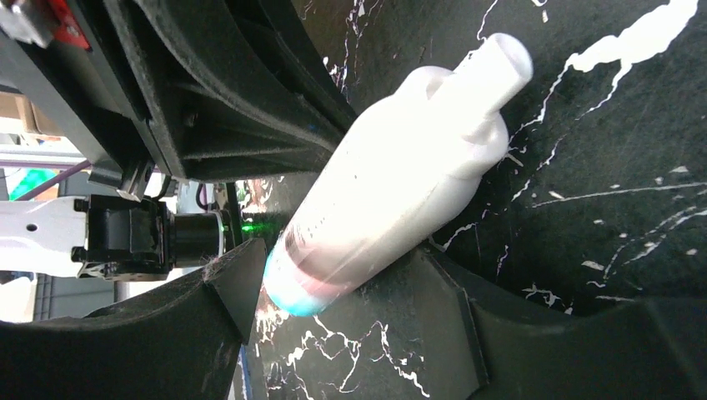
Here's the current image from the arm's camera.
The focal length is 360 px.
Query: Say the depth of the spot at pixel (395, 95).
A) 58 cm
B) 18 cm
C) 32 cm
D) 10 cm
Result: D) 10 cm
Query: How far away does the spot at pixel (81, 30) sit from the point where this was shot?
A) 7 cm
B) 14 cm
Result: A) 7 cm
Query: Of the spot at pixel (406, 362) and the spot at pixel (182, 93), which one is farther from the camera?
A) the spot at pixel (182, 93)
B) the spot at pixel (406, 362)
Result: B) the spot at pixel (406, 362)
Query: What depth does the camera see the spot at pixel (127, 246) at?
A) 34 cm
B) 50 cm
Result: A) 34 cm
